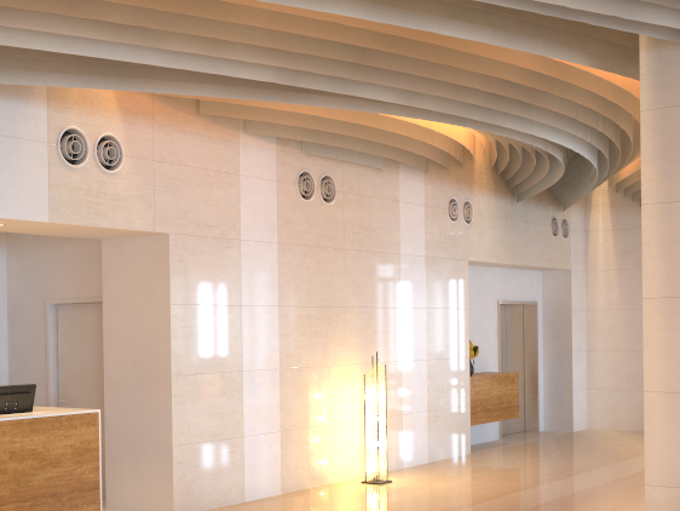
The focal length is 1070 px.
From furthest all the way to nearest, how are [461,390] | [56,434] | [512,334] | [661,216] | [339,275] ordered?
1. [512,334]
2. [461,390]
3. [339,275]
4. [56,434]
5. [661,216]

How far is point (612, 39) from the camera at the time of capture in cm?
766

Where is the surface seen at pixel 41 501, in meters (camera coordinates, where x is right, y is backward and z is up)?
(-2.39, -8.40, -1.97)

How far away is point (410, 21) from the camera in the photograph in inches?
260

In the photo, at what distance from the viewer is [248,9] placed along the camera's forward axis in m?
7.34

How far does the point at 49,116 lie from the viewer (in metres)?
8.73

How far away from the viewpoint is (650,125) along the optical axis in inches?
288

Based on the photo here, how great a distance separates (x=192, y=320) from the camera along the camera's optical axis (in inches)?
394

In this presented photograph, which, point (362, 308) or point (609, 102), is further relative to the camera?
point (362, 308)

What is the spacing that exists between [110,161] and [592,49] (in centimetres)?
422

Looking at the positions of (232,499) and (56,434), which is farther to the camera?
(232,499)

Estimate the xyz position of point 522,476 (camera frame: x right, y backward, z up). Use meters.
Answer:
(2.07, -12.12, -2.51)

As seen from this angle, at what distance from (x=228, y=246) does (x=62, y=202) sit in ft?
6.87

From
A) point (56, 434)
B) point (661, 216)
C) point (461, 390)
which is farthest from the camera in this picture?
point (461, 390)

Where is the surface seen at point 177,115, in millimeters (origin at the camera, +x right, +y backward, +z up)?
(-1506, -9986, 1285)

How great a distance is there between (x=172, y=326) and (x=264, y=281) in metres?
1.43

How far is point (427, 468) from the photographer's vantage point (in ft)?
42.4

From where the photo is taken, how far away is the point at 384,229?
505 inches

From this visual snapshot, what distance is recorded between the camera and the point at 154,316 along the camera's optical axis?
987 centimetres

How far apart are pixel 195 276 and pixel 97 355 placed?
1506 millimetres

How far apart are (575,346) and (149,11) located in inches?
470

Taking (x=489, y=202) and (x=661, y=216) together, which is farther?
(x=489, y=202)

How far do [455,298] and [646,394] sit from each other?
7025 millimetres
